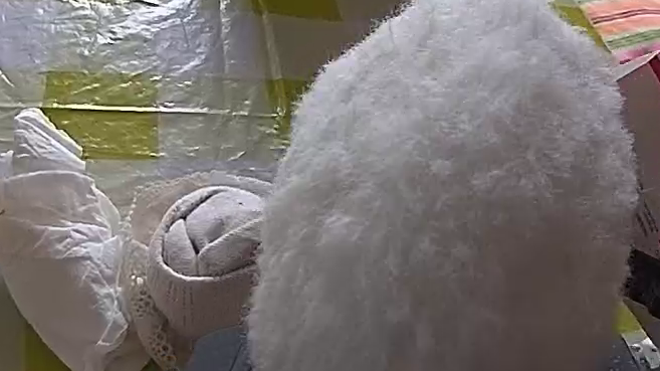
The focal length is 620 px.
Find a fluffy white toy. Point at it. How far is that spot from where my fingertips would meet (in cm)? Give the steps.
Where the fingertips would meet: pixel (405, 293), depth ≈ 13.1 cm
Fluffy white toy: pixel (450, 203), depth ≈ 7.5 cm
Forward = object depth - fingertip depth = 7.5 - 13.1 = -5.6 cm
Right of the fingertips ≈ 0.6 cm
Down from the fingertips ≈ -2.6 cm
Straight-line distance = √(forward² + right² + down²) = √((-5.6)² + 0.6² + (-2.6)²) = 6.2 cm
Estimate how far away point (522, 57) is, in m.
0.08
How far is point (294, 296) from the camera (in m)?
0.08
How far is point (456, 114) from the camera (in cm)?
8.0
